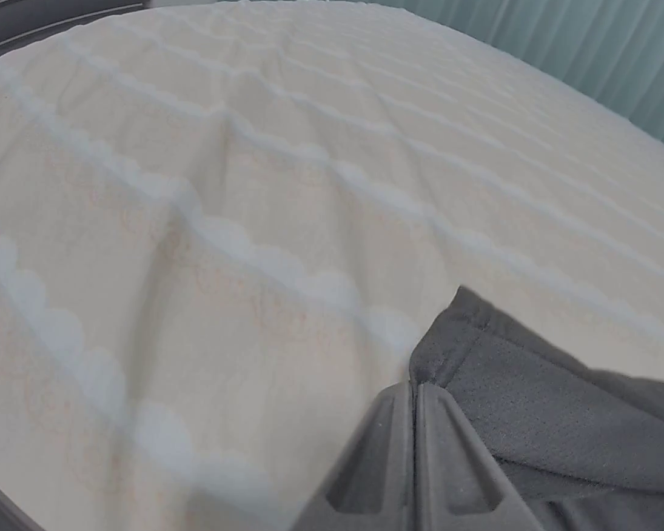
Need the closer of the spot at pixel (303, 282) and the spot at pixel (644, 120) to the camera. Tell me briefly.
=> It's the spot at pixel (303, 282).
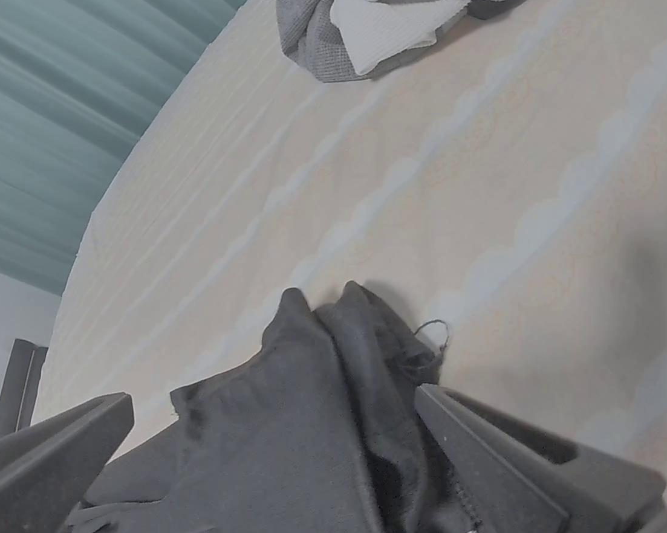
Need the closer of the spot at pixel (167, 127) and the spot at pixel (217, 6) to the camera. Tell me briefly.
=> It's the spot at pixel (167, 127).
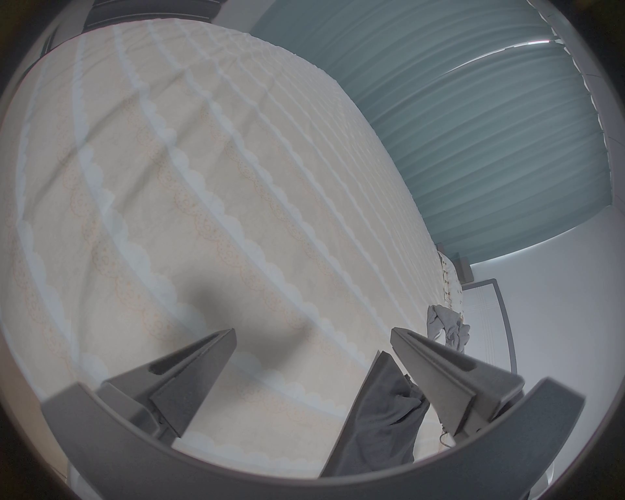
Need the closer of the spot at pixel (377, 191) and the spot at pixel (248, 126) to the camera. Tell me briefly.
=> It's the spot at pixel (248, 126).
